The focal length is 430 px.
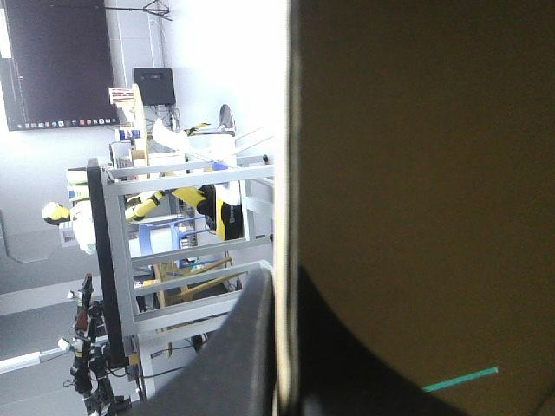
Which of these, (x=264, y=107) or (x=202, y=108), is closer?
(x=264, y=107)

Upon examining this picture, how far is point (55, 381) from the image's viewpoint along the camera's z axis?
386.0cm

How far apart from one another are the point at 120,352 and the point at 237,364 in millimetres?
1684

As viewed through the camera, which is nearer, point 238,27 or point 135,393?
point 135,393

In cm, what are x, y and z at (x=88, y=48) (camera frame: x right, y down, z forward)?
(-214.3, -160.8, 501.2)

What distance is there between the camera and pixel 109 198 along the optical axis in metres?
1.521

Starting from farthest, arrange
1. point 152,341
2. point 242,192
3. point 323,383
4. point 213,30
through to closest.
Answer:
1. point 213,30
2. point 242,192
3. point 152,341
4. point 323,383

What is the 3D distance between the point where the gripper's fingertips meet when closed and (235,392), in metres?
0.056

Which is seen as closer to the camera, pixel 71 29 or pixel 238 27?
pixel 238 27

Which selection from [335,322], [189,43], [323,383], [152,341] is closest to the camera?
[323,383]

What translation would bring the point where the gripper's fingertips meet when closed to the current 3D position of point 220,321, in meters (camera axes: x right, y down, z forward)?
(-0.246, 0.590, 1.852)

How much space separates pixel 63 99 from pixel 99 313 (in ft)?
12.407

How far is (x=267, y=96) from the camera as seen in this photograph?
9.336 ft

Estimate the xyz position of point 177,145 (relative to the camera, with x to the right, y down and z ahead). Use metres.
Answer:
(-0.567, -0.244, 2.517)

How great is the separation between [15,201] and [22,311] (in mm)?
1333

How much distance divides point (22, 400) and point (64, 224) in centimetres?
223.5

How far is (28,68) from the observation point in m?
4.807

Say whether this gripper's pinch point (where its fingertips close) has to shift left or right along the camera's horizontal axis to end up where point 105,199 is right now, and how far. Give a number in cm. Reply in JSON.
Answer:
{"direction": "left", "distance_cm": 58.6}

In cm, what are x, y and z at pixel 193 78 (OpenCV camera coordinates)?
(-83.9, -113.5, 449.9)

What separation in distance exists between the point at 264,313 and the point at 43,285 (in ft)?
19.613

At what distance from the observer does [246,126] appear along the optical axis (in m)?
3.240

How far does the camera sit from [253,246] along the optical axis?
10.093ft

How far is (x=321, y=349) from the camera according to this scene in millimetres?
76

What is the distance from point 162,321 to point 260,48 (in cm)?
189.7

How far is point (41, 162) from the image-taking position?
16.465 feet

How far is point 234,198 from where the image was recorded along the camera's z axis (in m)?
2.775

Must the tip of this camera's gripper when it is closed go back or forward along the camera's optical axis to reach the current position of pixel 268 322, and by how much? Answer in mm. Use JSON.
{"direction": "back", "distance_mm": 30}
